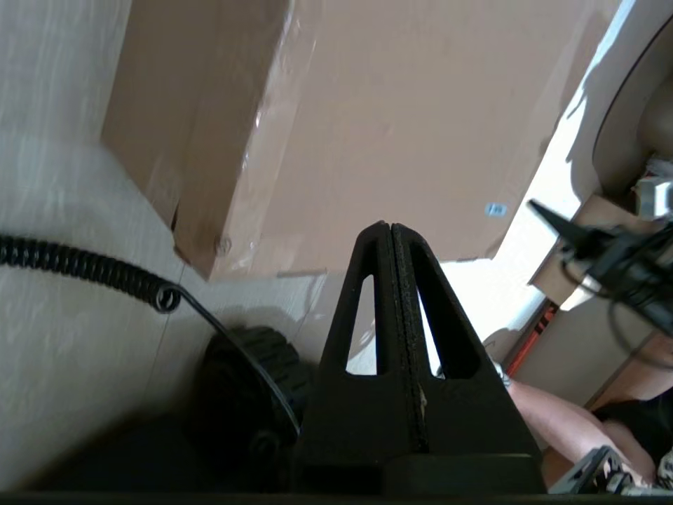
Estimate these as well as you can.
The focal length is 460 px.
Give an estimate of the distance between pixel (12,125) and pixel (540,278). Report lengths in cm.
106.9 cm

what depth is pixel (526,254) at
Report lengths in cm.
98.1 cm

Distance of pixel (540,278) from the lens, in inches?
42.9 in

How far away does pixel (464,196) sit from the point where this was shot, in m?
0.349 m

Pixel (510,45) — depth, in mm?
303 mm

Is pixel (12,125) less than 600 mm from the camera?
yep

